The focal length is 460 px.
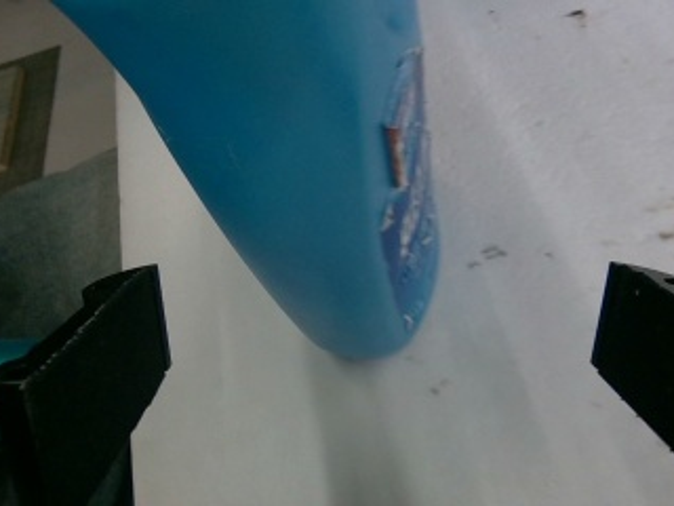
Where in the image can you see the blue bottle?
[306,159]

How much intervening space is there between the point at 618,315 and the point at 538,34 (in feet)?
0.635

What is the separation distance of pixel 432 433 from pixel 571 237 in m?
0.095

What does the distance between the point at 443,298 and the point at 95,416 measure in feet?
0.449

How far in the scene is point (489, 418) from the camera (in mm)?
161

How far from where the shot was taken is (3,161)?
146.3 centimetres

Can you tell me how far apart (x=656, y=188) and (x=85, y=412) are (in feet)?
0.690

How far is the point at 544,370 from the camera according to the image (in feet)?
0.539

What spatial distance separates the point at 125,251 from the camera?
22.3 centimetres

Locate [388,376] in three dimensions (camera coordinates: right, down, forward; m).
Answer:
(0.019, 0.047, 0.174)

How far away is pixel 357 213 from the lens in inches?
4.24

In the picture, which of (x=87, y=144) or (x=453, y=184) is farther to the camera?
(x=87, y=144)

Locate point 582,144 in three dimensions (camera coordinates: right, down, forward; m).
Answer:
(0.108, -0.048, 0.201)

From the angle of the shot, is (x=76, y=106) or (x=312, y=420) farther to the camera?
(x=76, y=106)

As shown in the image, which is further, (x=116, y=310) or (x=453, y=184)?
(x=453, y=184)

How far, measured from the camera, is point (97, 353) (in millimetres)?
74

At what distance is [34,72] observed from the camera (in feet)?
5.501

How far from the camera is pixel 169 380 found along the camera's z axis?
189mm
